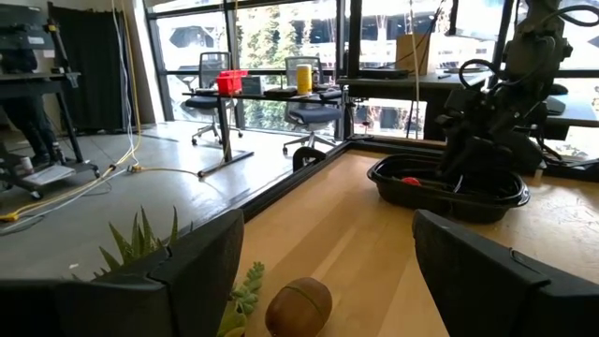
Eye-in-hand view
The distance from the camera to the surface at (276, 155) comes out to 316.2 centimeters.
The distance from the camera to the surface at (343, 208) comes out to 51.0 centimeters.
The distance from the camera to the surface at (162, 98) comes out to 412.8 centimeters.
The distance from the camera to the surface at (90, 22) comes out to 332.7 centimeters.
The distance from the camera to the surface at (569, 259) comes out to 36.9 centimeters.
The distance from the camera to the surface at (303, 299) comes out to 26.4 centimeters.
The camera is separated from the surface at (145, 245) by 23.5 centimeters.
